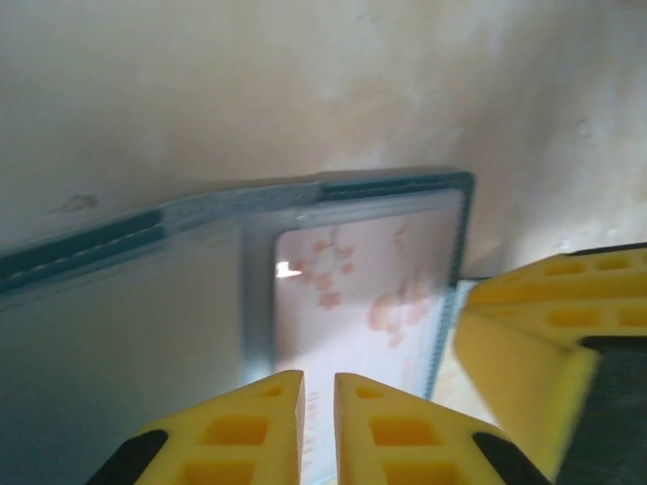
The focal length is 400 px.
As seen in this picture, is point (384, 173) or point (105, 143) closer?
point (105, 143)

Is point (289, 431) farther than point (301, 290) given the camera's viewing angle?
No

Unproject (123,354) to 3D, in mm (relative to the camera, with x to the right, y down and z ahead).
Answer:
(-44, 25, 90)

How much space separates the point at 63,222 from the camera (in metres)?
0.075

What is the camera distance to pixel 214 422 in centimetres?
7.0

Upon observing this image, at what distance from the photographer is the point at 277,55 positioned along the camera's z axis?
0.279 ft

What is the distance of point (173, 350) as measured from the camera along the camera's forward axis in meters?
0.096

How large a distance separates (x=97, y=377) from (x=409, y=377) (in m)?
0.108

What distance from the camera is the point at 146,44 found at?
0.072 meters

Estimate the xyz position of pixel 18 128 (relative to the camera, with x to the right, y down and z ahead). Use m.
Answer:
(-0.050, -0.020, 0.066)

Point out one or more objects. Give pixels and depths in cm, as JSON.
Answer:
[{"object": "top pocket", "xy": [374, 288], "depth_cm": 12.7}]

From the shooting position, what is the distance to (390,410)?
0.071m

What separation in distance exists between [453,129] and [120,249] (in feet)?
0.322

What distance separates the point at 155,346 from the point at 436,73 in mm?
102

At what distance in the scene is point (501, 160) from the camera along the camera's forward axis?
5.48 inches

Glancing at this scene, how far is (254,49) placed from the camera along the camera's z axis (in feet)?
0.269

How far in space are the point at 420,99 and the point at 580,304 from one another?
66mm

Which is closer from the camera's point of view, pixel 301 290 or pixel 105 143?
pixel 105 143
